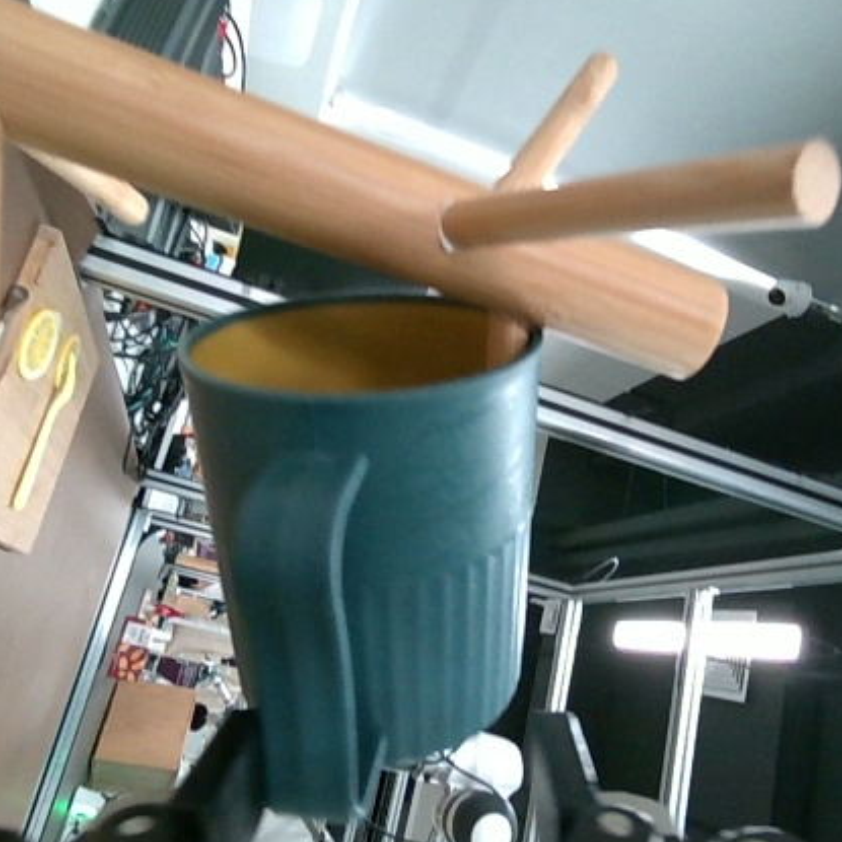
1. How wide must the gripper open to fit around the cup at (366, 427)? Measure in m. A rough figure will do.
approx. 0.06 metres
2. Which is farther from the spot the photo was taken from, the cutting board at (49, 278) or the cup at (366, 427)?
the cutting board
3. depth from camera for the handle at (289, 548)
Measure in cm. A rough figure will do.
approx. 11 centimetres
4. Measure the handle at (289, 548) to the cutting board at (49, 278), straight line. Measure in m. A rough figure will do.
approx. 0.64 metres
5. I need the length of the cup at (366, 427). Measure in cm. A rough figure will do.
approx. 10 centimetres
